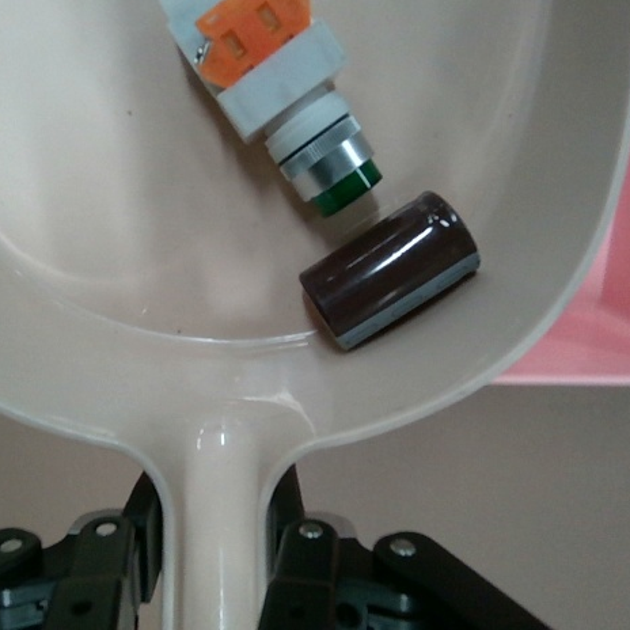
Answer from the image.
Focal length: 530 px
**Question:** If the white-grey component tows the dark cylinder at (391,269) behind it, which way is the pair heading in the image, right or left?
a. right
b. left
**Answer:** b

**Question:** In image coordinates where y increases downward, which object has the smaller y value: the dark cylinder at (391,269) or the white-grey component?
a. the dark cylinder
b. the white-grey component
**Answer:** b

**Question:** Would pushing the white-grey component away from the dark cylinder at (391,269) send it rightward in this image?
a. no
b. yes
**Answer:** a

